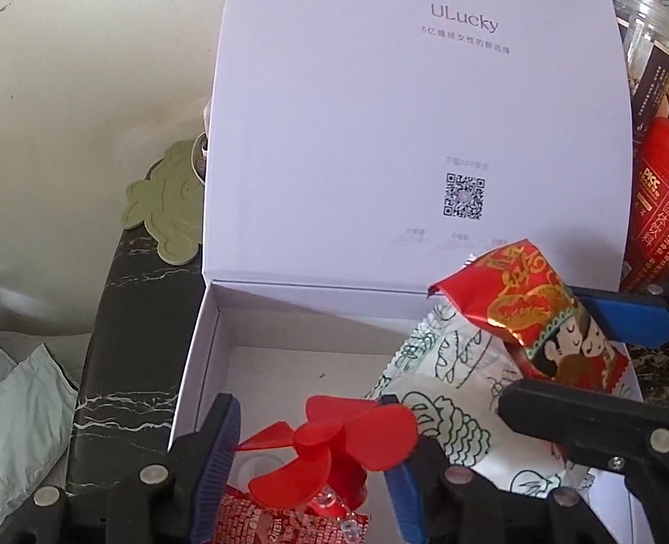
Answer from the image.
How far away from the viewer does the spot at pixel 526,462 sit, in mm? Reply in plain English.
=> The spot at pixel 526,462 lies at roughly 93 millimetres from the camera.
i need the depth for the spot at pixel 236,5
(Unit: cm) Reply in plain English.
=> Measured from the camera, the spot at pixel 236,5 is 13.7 centimetres away.
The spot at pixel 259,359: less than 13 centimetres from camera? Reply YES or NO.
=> NO
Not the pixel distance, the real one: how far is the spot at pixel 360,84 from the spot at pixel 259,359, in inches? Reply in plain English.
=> The vector from the spot at pixel 360,84 to the spot at pixel 259,359 has a length of 5.8 inches.
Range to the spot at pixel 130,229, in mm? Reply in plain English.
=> From the lens, the spot at pixel 130,229 is about 259 millimetres away.
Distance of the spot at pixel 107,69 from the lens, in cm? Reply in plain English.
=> From the viewpoint of this photo, the spot at pixel 107,69 is 26.3 centimetres away.
